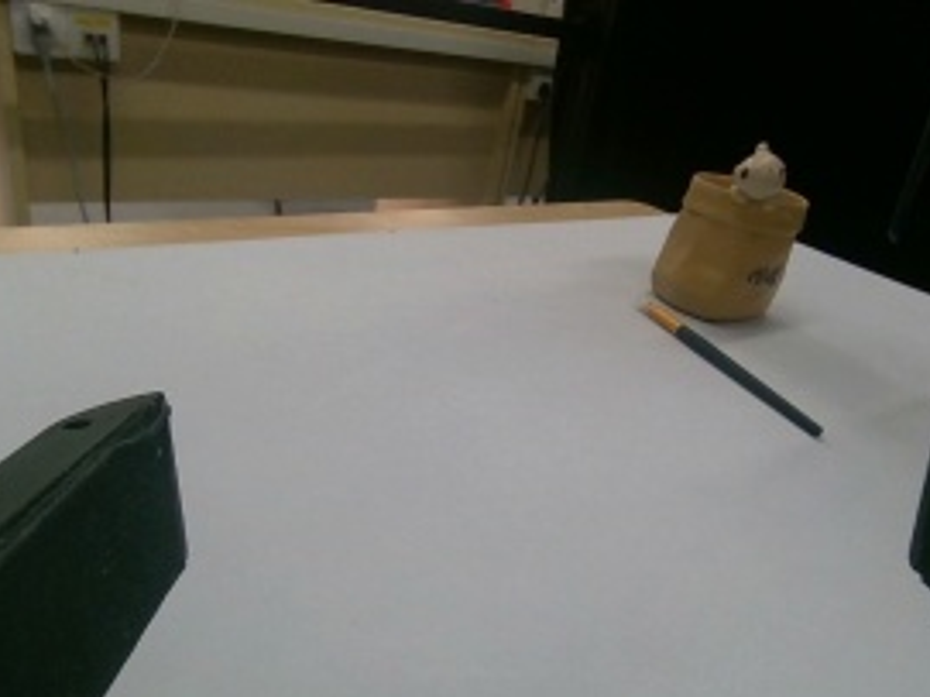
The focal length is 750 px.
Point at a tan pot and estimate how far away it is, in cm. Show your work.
Position in the image: (729, 245)
Edges: (698, 316), (771, 149)
Apparent span = √((771 − 698)² + (316 − 149)²) = 182 px
Actual span ≈ 10.2 cm
Distance = focal length × actual span ÷ apparent span = 750 × 10.2 ÷ 182 = 42.0 cm
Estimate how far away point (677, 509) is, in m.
0.279
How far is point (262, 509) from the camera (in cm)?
24.0
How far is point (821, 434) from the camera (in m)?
0.352
